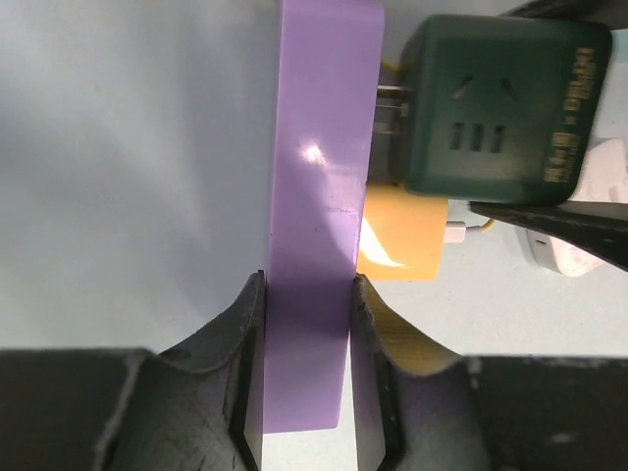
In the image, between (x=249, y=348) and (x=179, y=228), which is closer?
(x=249, y=348)

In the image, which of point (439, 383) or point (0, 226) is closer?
point (439, 383)

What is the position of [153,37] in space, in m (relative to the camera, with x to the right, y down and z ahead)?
(-0.063, -0.077, 0.146)

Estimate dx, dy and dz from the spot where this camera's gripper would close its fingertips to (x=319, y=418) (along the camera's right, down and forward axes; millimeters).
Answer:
(3, 54, 4)

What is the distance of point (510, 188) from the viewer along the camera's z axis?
0.422 ft

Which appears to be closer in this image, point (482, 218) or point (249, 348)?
point (249, 348)

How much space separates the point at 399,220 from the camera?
15.9cm

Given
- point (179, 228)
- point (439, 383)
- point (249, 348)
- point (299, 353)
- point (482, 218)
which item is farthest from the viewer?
point (482, 218)

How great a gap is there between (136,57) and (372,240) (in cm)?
11.7

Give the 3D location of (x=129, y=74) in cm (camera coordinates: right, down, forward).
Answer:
(-7.3, -6.4, 14.7)

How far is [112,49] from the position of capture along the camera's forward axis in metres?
0.144

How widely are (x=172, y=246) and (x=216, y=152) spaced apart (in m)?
0.045

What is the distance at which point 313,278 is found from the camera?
0.450 feet

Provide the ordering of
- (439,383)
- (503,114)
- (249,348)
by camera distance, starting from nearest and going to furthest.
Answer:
(439,383) → (249,348) → (503,114)

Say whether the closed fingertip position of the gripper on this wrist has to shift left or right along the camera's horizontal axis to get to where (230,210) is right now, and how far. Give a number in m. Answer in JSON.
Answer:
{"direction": "left", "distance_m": 0.037}

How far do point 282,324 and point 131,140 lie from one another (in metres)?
0.106

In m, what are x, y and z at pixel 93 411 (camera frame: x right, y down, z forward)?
(-0.019, 0.014, 0.031)

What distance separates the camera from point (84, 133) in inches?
5.85

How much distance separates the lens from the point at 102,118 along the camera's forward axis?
0.149 meters

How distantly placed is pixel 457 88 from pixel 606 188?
0.132 m

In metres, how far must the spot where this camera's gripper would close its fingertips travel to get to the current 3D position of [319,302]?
0.011

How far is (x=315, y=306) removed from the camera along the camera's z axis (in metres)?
0.140

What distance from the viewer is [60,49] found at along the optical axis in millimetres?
140

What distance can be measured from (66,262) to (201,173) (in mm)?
67

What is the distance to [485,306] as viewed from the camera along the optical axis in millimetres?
217

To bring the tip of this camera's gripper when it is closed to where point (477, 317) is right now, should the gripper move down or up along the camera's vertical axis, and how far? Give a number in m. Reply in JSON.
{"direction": "down", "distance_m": 0.027}
